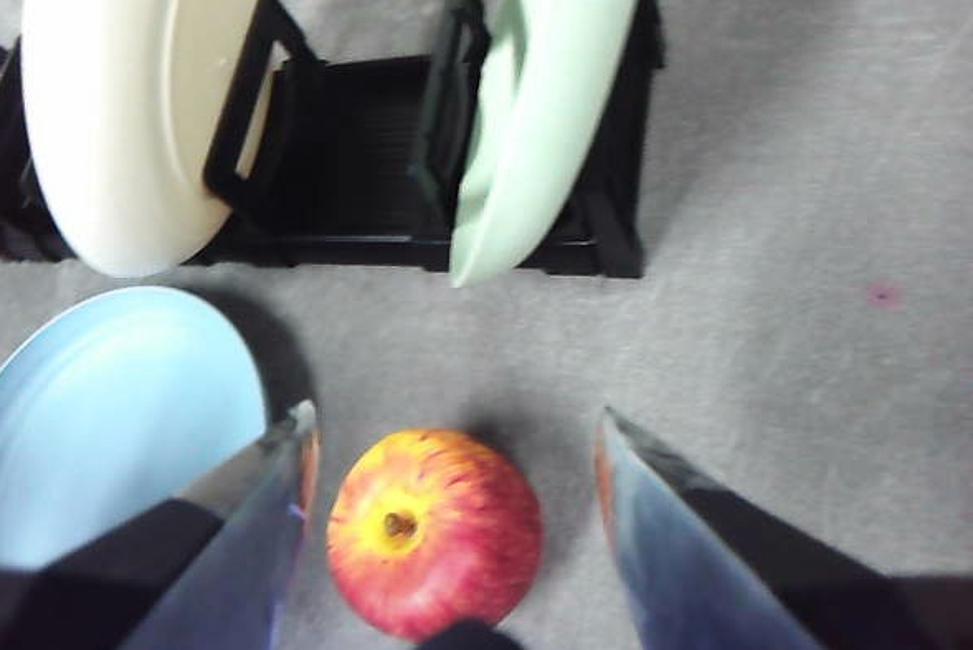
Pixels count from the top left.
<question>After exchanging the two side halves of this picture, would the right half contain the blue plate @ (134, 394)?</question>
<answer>yes</answer>
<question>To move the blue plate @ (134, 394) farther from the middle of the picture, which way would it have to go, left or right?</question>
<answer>left</answer>
